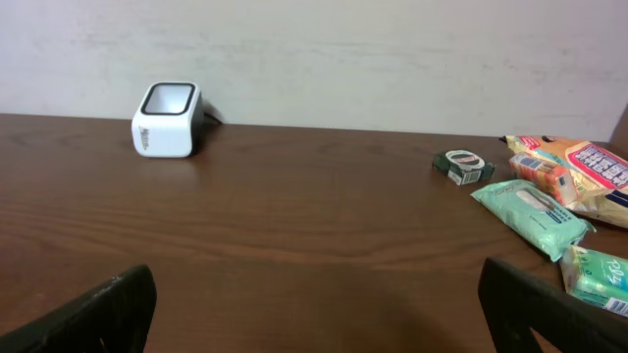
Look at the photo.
[INFO] the small teal packet len: 11.0 centimeters.
[INFO] nearer item, the small green box at (x=458, y=163) vs the small teal packet: The small teal packet.
[INFO] the small green box at (x=458, y=163) physical width: 7.5 centimeters.
